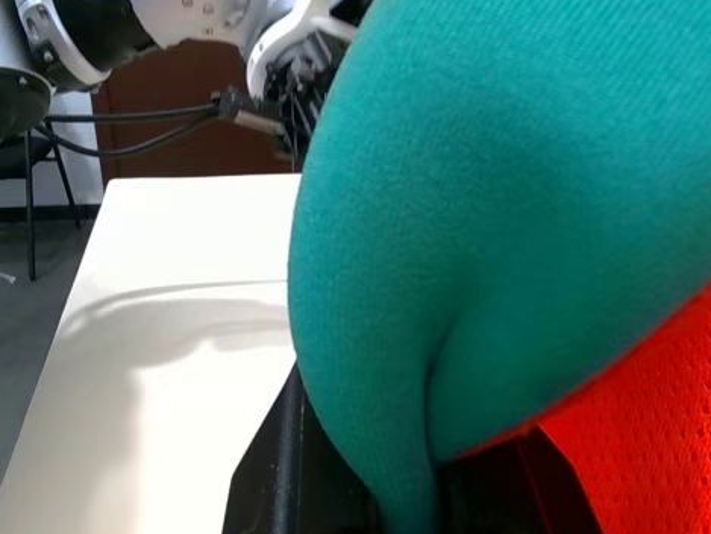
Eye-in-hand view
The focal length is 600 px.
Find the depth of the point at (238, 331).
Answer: Maybe 41.2 cm.
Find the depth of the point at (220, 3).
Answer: Maybe 32.3 cm.
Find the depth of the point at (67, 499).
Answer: Maybe 27.6 cm.
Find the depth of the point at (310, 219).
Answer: Maybe 5.9 cm.
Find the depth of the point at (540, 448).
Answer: Maybe 6.7 cm.
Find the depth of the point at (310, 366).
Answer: Maybe 6.0 cm.
